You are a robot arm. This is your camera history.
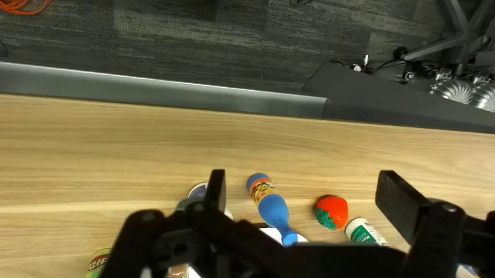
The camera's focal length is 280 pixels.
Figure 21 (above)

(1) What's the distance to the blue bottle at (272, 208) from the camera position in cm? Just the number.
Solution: 31.1
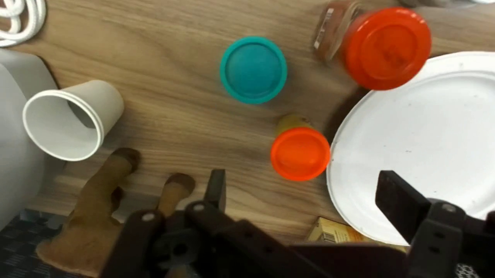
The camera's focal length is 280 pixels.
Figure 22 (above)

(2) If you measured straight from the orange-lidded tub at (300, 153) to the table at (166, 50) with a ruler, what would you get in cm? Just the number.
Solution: 15.4
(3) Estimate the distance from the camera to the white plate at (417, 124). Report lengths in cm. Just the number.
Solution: 28.0
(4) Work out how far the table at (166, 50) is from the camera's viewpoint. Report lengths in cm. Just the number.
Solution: 26.0
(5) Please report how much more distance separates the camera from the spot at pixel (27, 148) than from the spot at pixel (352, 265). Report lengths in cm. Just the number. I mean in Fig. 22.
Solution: 15.2
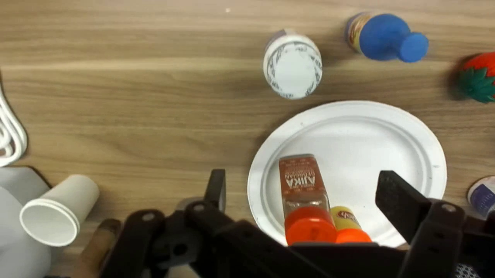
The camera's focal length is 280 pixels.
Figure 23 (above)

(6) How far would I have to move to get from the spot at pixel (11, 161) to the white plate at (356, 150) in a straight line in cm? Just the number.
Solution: 40.8
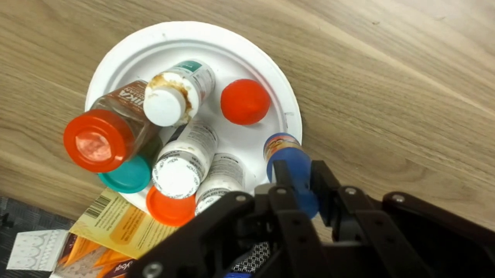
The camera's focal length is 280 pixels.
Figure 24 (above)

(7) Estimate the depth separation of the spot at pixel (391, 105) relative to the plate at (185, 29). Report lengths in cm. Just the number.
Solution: 3.8
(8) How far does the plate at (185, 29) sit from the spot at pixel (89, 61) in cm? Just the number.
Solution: 10.9
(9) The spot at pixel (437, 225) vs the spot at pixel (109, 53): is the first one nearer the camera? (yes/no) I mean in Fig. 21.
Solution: yes
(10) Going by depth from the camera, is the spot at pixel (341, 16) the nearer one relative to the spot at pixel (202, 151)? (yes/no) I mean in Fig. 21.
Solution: no
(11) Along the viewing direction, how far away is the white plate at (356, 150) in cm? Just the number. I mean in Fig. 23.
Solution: 32.0
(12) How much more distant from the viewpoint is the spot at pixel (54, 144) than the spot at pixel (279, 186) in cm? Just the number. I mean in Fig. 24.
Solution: 18.8
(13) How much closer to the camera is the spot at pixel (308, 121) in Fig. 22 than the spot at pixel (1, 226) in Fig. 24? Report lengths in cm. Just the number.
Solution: 22.6
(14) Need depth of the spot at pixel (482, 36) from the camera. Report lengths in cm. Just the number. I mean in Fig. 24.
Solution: 25.6
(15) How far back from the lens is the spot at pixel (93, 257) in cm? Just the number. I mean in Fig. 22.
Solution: 22.2
